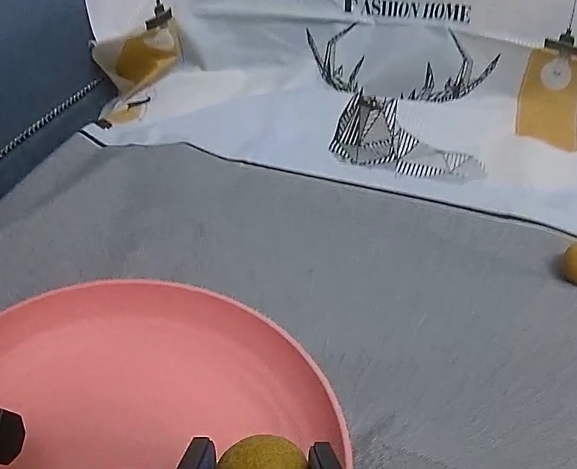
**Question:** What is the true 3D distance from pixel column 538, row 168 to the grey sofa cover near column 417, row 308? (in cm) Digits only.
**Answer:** 21.0

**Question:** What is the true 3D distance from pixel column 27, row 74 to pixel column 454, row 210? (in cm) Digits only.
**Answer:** 34.3

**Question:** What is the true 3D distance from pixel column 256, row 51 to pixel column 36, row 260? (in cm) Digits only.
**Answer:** 32.4

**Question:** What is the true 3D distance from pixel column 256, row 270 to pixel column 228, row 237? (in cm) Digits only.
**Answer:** 3.5

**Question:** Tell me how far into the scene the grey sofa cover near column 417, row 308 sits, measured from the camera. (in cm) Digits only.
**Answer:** 30.3

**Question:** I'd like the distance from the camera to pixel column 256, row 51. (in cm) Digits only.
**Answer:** 54.3

